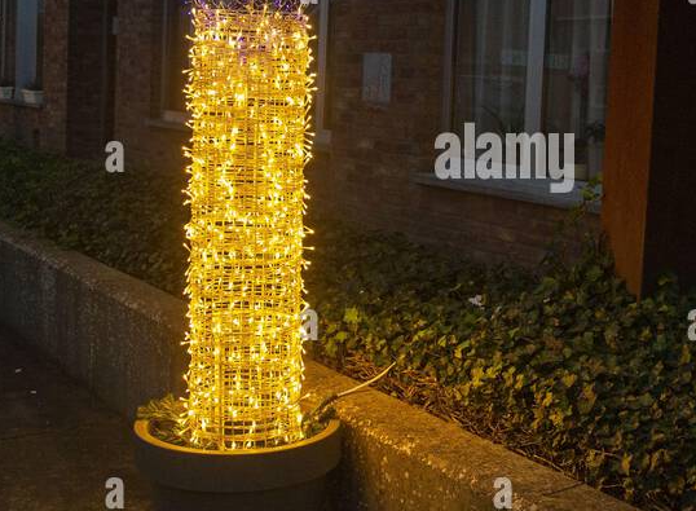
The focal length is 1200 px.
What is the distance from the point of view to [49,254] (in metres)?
7.15

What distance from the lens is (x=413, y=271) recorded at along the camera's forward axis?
573 centimetres

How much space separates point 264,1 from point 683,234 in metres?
1.86

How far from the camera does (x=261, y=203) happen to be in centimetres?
386

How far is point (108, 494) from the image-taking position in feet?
15.9

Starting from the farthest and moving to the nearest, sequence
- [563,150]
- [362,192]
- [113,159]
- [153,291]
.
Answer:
[113,159] → [362,192] → [563,150] → [153,291]

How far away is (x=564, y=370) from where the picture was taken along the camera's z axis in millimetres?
3876

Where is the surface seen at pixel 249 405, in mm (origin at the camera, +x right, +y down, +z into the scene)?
(-297, 461, 3773)

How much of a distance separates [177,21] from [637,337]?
924cm

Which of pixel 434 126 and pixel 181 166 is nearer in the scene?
pixel 434 126

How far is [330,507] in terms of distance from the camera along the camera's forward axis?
409cm

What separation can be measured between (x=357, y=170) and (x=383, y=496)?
17.4ft

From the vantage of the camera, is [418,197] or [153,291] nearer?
[153,291]

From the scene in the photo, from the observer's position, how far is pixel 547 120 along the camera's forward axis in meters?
7.47

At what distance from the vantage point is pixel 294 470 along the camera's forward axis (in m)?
3.65

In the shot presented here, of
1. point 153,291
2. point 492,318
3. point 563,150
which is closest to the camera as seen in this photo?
point 492,318

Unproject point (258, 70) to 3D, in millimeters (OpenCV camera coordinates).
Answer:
(-277, -584, 3819)

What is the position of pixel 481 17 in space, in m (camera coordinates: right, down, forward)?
(0.91, -1.61, 8.00)

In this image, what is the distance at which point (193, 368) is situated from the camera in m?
3.87

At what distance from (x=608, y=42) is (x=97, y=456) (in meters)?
3.78

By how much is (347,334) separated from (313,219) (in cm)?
346

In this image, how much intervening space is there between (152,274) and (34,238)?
1.58 meters

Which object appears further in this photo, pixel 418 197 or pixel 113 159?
pixel 113 159
